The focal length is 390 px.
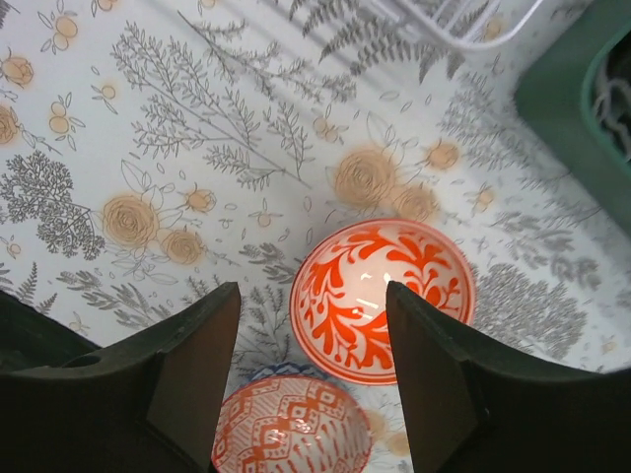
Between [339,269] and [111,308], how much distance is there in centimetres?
18.3

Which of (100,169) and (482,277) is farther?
(482,277)

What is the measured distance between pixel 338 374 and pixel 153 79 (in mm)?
228

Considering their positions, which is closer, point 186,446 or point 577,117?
point 186,446

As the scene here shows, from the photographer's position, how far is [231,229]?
0.28 m

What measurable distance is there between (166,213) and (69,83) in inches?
4.05

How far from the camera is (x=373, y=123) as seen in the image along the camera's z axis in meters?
0.26

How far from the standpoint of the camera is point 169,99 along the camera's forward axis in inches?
10.02

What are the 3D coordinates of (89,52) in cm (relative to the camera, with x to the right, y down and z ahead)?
(-14.5, -12.0, 24.5)

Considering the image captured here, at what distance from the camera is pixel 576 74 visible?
18.3cm

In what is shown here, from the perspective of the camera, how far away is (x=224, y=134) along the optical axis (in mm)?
262

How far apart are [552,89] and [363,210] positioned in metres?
0.13

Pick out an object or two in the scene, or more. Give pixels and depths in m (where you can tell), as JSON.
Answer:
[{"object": "red zigzag bowl", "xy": [293, 428], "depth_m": 0.255}, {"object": "green compartmented tray", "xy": [582, 108], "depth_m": 0.179}, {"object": "orange leaf-pattern bowl", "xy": [383, 296]}]

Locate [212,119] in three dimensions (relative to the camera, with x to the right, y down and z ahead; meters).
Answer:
(-0.069, -0.081, 0.259)

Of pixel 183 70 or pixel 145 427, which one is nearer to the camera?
pixel 145 427

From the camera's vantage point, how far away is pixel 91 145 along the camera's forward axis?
263mm

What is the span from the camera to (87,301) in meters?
0.30

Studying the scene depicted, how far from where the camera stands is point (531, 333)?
314mm
